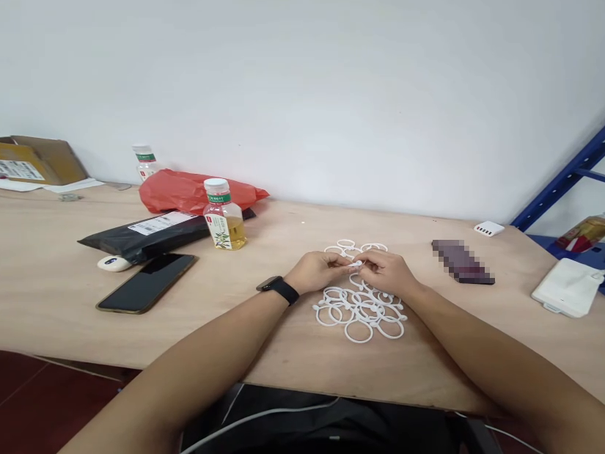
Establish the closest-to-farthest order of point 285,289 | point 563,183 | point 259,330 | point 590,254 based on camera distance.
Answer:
1. point 259,330
2. point 285,289
3. point 563,183
4. point 590,254

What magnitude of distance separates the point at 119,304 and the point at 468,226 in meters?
0.87

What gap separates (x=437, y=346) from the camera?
12.87 inches

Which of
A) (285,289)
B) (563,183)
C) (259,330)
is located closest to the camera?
(259,330)

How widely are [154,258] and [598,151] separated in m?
1.11

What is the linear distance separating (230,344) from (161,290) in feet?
0.70

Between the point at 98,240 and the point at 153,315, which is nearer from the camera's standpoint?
the point at 153,315

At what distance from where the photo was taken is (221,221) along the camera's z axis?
46.9 cm

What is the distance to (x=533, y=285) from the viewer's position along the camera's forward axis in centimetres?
44.6

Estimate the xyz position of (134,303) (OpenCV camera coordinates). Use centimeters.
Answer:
(-26.5, 16.0, 39.3)

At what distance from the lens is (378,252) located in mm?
383

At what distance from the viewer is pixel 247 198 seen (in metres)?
0.64

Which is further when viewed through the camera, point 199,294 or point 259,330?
point 199,294

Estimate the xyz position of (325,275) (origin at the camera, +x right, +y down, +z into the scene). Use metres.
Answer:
(0.040, 0.106, 0.373)

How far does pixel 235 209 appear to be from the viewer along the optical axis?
0.48 meters

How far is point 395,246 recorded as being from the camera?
1.910 ft

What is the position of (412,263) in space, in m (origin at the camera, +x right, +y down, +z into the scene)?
(0.268, 0.118, 0.526)

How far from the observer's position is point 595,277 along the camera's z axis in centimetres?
37.5

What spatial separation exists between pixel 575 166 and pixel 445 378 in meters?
0.78

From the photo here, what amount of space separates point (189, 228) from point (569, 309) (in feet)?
2.60

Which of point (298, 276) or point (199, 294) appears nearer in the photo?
point (298, 276)

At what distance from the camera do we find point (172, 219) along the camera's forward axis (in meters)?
0.59

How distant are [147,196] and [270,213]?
312mm
